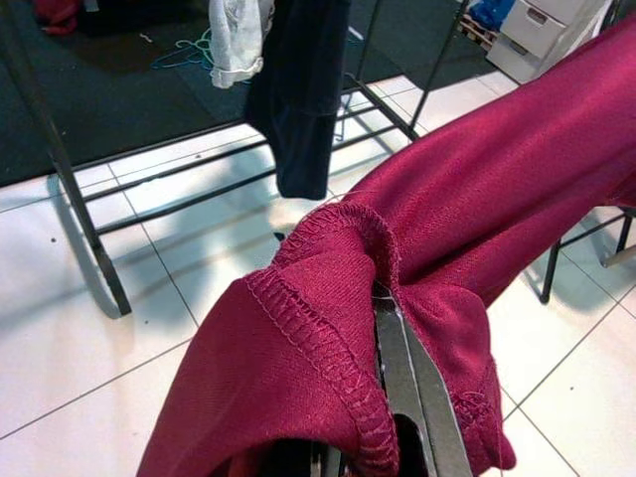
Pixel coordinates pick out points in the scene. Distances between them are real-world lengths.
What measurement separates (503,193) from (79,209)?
845mm

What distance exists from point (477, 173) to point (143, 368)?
2.985 ft

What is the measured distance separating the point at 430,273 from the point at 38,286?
3.454 feet

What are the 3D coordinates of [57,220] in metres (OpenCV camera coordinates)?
(-0.674, -0.043, 1.022)

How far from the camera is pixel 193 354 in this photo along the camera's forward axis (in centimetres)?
9.0

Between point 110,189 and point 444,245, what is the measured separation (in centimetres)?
117.6

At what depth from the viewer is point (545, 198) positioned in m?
0.123

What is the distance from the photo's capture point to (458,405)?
0.308 feet

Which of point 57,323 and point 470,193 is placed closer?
point 470,193

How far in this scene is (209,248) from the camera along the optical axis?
3.463 feet

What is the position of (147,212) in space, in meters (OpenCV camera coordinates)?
(-0.470, -0.067, 1.087)

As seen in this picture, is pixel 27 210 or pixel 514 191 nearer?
pixel 514 191

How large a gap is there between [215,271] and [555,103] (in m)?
0.959

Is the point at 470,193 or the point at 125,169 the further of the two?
the point at 125,169

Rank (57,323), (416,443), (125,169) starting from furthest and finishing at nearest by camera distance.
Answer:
(125,169) → (57,323) → (416,443)

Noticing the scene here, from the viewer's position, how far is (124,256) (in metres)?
0.997

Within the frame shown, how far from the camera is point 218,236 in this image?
1085 mm

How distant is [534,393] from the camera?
3.256 ft

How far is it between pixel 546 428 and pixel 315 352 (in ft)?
3.672

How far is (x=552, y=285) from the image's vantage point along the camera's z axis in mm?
1227

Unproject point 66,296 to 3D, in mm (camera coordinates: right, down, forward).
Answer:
(-583, 138, 914)

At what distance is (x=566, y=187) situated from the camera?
13.0 cm

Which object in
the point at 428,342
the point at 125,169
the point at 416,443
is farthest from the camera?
the point at 125,169
